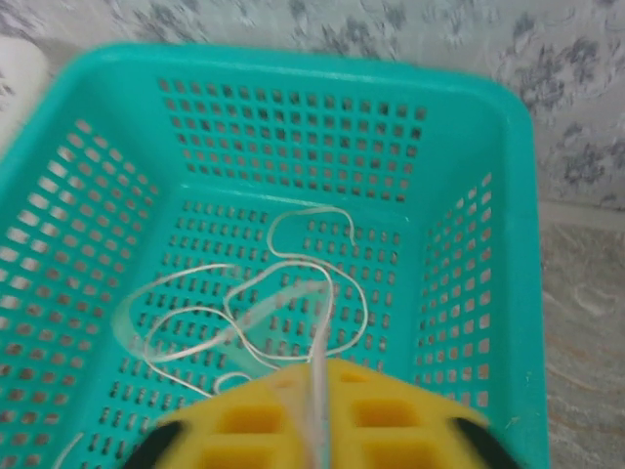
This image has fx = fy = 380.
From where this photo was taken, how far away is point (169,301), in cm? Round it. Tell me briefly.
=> That's 26 cm.
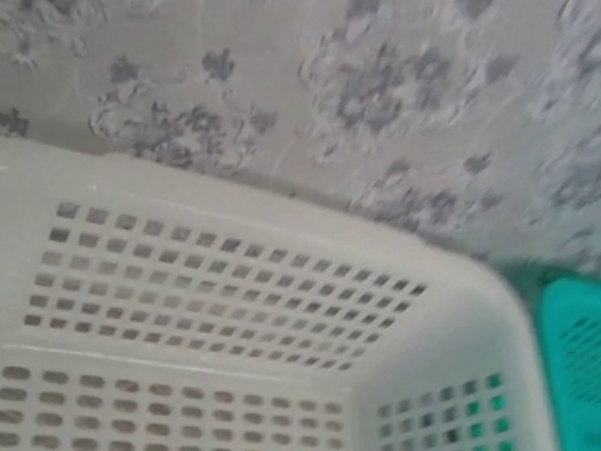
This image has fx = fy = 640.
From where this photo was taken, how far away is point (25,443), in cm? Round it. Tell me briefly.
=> That's 26 cm.
